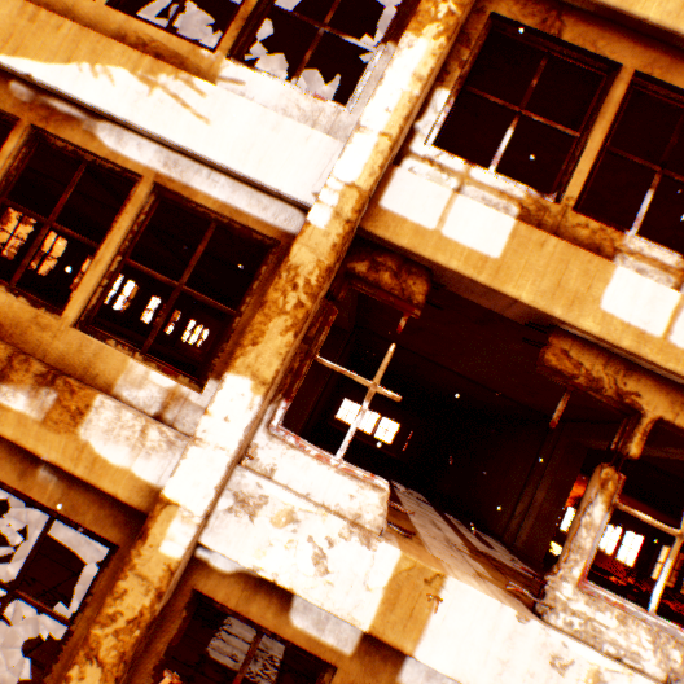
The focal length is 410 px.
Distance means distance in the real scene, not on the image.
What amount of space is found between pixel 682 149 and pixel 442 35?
3.67m

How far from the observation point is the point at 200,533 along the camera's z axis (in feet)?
10.8

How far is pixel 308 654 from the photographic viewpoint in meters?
3.31

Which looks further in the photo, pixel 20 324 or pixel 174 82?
pixel 174 82

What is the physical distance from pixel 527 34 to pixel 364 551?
5111mm

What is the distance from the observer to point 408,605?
321 centimetres

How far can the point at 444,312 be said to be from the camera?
5574 millimetres

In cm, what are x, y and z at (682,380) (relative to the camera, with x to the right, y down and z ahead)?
(288, 33, 356)

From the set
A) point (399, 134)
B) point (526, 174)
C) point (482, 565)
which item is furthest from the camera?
point (526, 174)

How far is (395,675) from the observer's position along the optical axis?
10.6 ft

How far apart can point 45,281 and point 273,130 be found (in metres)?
13.2

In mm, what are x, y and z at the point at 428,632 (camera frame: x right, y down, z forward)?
(680, 2303, 3173)

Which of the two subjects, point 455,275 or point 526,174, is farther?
point 526,174

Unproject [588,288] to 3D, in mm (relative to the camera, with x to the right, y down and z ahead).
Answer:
(2134, -455, 3661)

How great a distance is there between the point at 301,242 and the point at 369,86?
1840 mm

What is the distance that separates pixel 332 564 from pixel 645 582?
65.2ft

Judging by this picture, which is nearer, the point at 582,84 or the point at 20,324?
the point at 20,324

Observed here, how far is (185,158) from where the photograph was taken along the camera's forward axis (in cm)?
403

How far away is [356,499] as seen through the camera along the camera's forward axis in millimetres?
3468

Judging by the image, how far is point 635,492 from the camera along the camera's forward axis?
1242 centimetres

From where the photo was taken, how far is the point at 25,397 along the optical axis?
349 cm

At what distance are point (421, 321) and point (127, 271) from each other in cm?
1505

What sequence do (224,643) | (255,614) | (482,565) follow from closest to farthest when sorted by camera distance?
(255,614)
(482,565)
(224,643)
